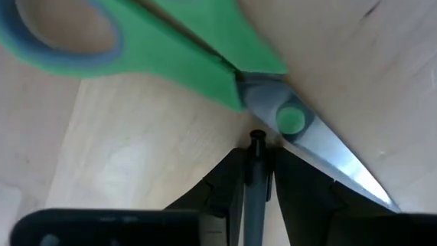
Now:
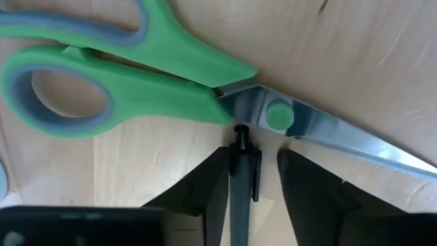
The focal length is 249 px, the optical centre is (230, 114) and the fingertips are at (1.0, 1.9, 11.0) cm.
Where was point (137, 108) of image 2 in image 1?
[147, 63]
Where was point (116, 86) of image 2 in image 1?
[133, 30]
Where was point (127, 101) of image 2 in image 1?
[138, 51]
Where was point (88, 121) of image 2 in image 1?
[81, 58]
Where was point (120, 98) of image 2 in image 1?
[132, 45]
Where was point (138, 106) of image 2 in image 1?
[150, 62]
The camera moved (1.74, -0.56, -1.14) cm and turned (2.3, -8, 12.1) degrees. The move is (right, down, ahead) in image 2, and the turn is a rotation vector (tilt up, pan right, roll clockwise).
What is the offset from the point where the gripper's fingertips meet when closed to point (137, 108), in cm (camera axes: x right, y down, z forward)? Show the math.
In image 1: (147, 63)
Lens distortion: small
Without the rotation = (147, 63) rotated by (-2.3, 8, -12.1) degrees = (177, 89)
Disparity in x = 177 - 137 = 40 px
Pixels from centre = 177 - 230 = -53 px
Depth = (focal length * move right - pixels from centre * move ahead) / disparity = (249 * 1.74 - (-53) * (-1.14)) / 40 = (433.26 - 60.42) / 40 = 372.84 / 40 = 9.3 cm
Right of the camera = (x - centre x) * depth / focal length = (137 - 230) * 9.3 / 249 = -3.5 cm
Down from the camera = (y - centre y) * depth / focal length = (108 - 114) * 9.3 / 249 = -0.2 cm
From the fingertips = (right, down, depth) - fingertips = (-3.5, -0.2, 9.3) - (1.0, 1.9, 11.0) = (-4.5, -2.1, -1.7) cm
Would closing now pinch that exact spot? no
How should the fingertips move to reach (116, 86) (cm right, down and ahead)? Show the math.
In image 1: (133, 30)
Lens distortion: small
Without the rotation = (133, 30) rotated by (-2.3, 8, -12.1) degrees = (159, 62)
Disparity in x = 159 - 116 = 43 px
Pixels from centre = 159 - 230 = -71 px
Depth = (focal length * move right - pixels from centre * move ahead) / disparity = (249 * 1.74 - (-71) * (-1.14)) / 43 = (433.26 - 80.94) / 43 = 352.32 / 43 = 8.2 cm
Right of the camera = (x - centre x) * depth / focal length = (116 - 230) * 8.2 / 249 = -3.8 cm
Down from the camera = (y - centre y) * depth / focal length = (86 - 114) * 8.2 / 249 = -0.9 cm
From the fingertips = (right, down, depth) - fingertips = (-3.8, -0.9, 8.2) - (1.0, 1.9, 11.0) = (-4.8, -2.8, -2.8) cm
Would closing now pinch that exact spot? no
